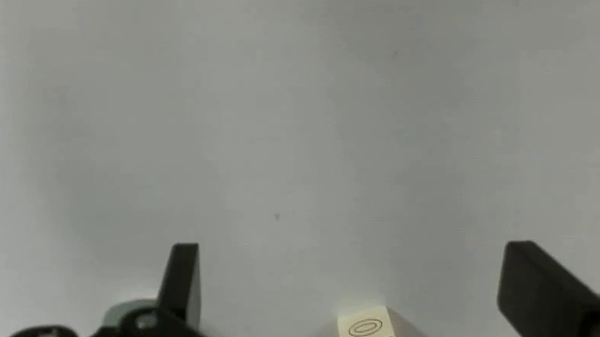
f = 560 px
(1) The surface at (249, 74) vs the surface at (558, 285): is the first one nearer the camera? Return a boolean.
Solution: False
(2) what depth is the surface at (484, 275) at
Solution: 32.4 cm
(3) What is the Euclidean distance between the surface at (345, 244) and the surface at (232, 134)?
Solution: 8.8 cm
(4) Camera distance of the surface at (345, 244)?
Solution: 31.7 cm
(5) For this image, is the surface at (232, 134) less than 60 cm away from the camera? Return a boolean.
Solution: True
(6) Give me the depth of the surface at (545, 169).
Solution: 30.4 cm
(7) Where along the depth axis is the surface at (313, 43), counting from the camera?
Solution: 28.0 cm
